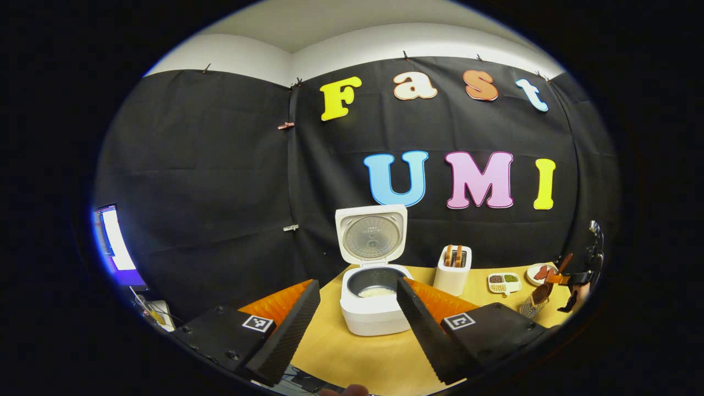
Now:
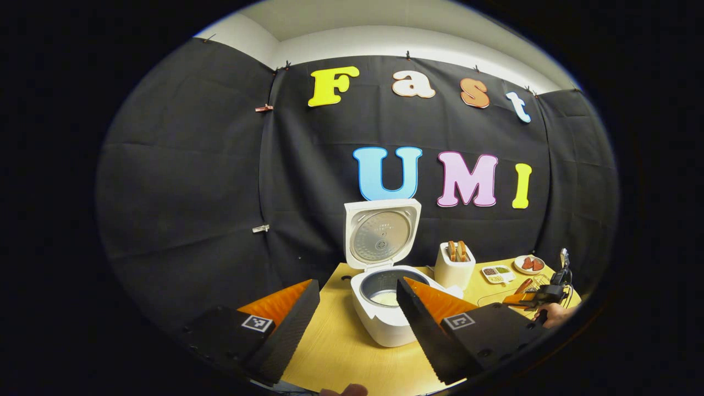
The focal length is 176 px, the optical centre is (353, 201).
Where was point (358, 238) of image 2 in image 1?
[349, 238]
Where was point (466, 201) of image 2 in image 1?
[478, 203]
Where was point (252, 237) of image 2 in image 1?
[283, 234]
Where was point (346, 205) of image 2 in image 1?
[337, 211]
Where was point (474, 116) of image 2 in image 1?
[483, 110]
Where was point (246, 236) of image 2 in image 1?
[278, 234]
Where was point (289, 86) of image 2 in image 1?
[304, 102]
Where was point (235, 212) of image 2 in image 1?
[268, 214]
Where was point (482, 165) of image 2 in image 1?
[494, 163]
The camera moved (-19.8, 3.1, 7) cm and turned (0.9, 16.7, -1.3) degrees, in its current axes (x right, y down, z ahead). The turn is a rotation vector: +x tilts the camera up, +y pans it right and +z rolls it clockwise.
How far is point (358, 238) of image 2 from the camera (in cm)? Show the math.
In image 1: (349, 238)
Lens distortion: small
With the camera's turn undone = (349, 238) rotated by (-0.9, -16.7, 1.3) degrees = (295, 242)
Shift in x = 295 - 358 = -63 px
Pixels from centre = 295 - 353 = -58 px
Depth = (focal length * move right - pixels from centre * move ahead) / shift = (176 * (-19.8) - (-58) * 7) / (-63) = (-3484.8 - (-406)) / (-63) = -3078.8 / (-63) = 48.9 cm
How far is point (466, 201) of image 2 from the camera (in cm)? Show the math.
In image 1: (478, 203)
Lens distortion: too large to triangulate
Depth by eye: about 75.5 cm
